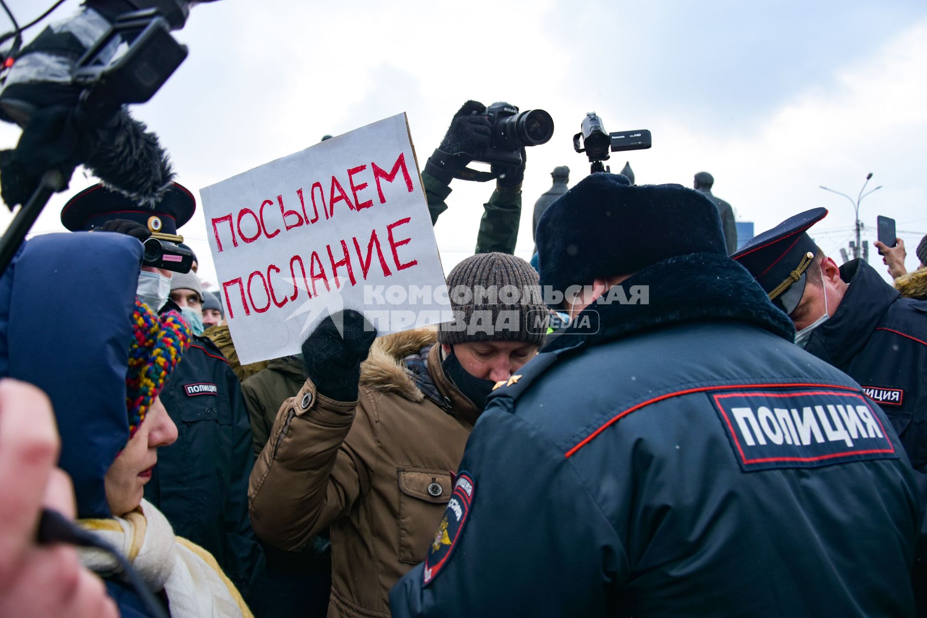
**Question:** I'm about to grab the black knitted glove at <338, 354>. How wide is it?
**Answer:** I'd say 0.09 metres.

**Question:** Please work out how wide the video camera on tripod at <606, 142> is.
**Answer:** I'd put it at 0.13 metres.

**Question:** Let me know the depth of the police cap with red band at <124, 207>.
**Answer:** The police cap with red band at <124, 207> sits about 1.78 metres away.

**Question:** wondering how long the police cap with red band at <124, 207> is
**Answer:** close to 0.27 metres

